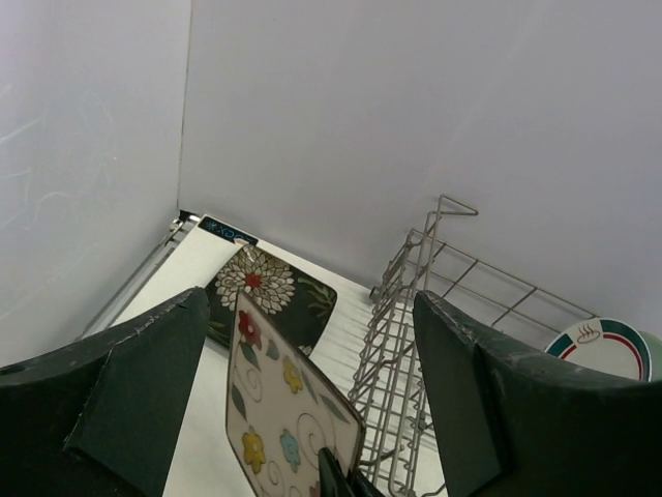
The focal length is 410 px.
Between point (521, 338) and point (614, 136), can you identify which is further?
point (521, 338)

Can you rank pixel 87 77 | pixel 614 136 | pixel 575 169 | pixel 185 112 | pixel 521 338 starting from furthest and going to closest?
pixel 521 338 > pixel 185 112 > pixel 575 169 > pixel 614 136 > pixel 87 77

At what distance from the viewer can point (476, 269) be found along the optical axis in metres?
0.679

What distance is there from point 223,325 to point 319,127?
32.6 cm

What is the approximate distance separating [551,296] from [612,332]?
3.85 inches

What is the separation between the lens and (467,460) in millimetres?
94

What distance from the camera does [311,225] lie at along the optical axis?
2.339 ft

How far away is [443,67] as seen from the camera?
0.492 meters

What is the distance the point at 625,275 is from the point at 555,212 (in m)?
0.159

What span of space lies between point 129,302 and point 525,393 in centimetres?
63.2

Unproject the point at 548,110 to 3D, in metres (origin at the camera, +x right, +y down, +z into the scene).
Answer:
(0.275, -0.173, 0.490)

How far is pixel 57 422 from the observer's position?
6.8cm

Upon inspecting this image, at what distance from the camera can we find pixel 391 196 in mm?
632

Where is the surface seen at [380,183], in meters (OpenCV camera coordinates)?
(0.087, -0.105, 0.623)

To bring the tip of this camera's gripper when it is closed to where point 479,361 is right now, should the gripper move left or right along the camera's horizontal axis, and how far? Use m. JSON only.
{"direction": "right", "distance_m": 0.039}

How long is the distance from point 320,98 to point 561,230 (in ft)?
1.298

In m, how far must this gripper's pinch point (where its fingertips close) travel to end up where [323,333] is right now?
0.536

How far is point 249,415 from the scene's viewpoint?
412 mm

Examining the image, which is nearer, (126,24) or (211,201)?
(126,24)

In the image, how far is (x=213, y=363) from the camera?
58.3 cm

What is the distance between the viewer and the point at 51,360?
8.1 cm

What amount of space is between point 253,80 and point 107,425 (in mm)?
557

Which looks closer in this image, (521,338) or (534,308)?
(534,308)

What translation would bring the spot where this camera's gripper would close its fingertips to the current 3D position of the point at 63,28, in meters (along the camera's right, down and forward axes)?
(-0.209, -0.201, 0.182)

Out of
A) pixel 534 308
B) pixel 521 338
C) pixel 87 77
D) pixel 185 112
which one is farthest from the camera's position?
pixel 521 338

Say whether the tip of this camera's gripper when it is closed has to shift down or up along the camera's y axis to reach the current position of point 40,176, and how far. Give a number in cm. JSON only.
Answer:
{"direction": "up", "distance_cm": 8.7}

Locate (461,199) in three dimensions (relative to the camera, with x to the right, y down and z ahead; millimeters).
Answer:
(206, -78, 601)
